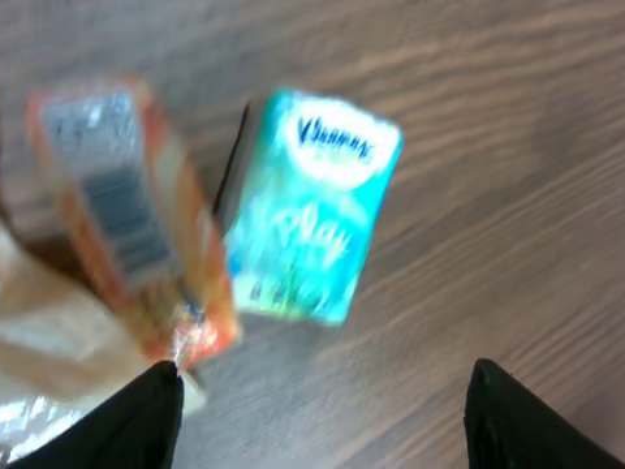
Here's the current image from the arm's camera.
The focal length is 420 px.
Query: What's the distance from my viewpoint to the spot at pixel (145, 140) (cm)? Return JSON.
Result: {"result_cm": 9.6}
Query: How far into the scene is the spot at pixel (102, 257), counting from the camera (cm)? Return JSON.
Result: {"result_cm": 9.6}
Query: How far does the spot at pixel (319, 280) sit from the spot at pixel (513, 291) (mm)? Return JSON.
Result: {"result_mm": 127}
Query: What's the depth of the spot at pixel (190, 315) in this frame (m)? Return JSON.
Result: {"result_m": 0.106}
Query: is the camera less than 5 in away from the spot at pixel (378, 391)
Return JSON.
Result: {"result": false}
